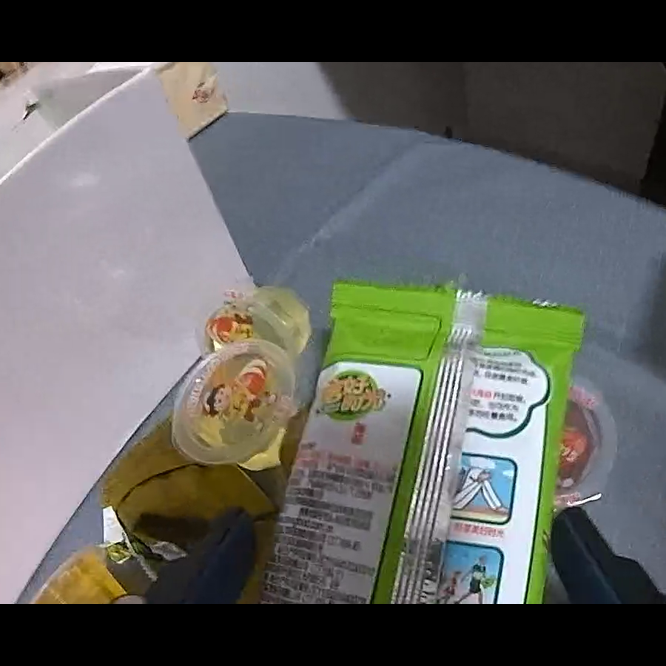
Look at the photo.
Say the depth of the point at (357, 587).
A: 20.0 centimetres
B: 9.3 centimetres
B: 9.3 centimetres

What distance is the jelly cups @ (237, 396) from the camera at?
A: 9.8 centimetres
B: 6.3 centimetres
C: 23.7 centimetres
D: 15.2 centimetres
D: 15.2 centimetres

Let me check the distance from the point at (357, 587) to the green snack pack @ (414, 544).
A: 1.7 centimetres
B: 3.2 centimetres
A: 1.7 centimetres

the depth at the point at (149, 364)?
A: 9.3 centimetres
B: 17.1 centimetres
B: 17.1 centimetres

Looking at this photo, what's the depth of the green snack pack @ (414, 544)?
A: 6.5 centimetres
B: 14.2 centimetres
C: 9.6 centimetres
C: 9.6 centimetres

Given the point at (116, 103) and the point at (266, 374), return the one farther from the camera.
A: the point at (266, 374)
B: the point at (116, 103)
A: the point at (266, 374)

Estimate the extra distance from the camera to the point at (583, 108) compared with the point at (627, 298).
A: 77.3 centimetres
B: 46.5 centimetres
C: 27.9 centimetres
A: 77.3 centimetres

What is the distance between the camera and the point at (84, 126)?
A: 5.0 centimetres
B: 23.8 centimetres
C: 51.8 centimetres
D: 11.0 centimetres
D: 11.0 centimetres

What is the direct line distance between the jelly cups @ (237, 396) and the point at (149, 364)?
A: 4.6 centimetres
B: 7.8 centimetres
A: 4.6 centimetres

